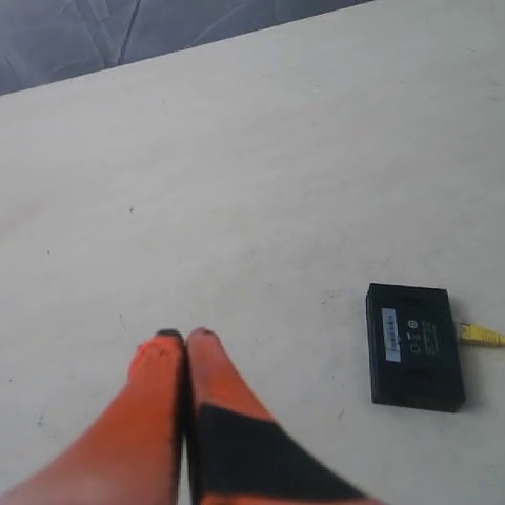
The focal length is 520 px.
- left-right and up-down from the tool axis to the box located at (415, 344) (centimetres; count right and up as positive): 15.5, -12.5
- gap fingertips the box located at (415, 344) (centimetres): 28.4
